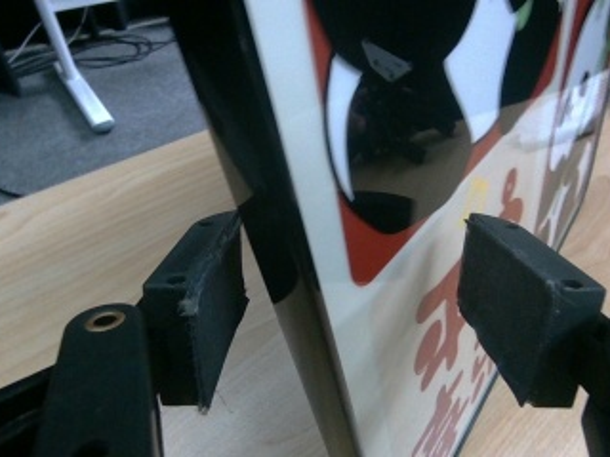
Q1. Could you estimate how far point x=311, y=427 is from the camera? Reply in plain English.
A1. In camera coordinates, point x=311, y=427 has a depth of 0.7 feet.

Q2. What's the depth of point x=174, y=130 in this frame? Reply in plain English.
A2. In camera coordinates, point x=174, y=130 has a depth of 4.5 feet.

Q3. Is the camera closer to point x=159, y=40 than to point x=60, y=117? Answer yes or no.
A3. no

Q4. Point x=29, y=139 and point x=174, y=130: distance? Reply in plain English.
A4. As the crow flies, point x=29, y=139 to point x=174, y=130 is 1.4 feet.

